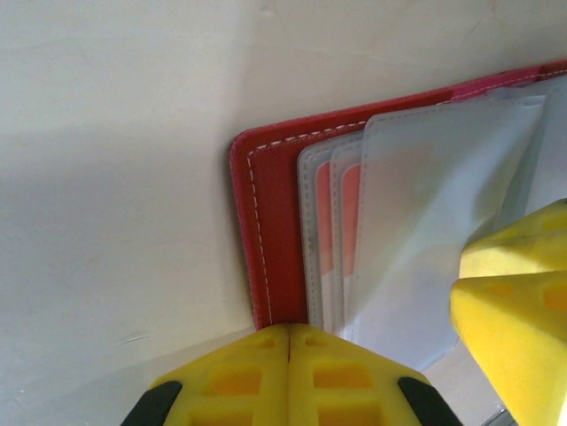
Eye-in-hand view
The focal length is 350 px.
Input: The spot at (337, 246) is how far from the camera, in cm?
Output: 8.7
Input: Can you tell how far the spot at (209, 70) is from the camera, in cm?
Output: 6.0
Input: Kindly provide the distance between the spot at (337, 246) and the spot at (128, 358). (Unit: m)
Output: 0.054
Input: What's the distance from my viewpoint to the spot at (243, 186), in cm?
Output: 7.0
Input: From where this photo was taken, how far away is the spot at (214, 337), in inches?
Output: 3.3
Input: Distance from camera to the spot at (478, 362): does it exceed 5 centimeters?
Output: Yep
